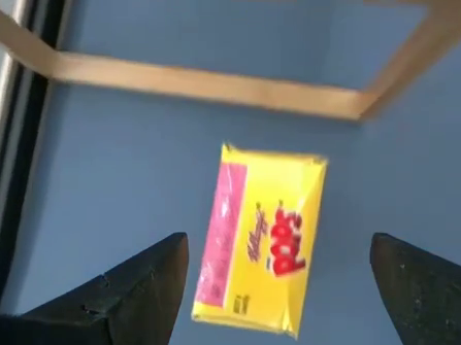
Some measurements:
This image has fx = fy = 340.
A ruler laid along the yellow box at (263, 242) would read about 6.6 centimeters.
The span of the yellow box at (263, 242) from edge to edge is 4.0 centimeters.
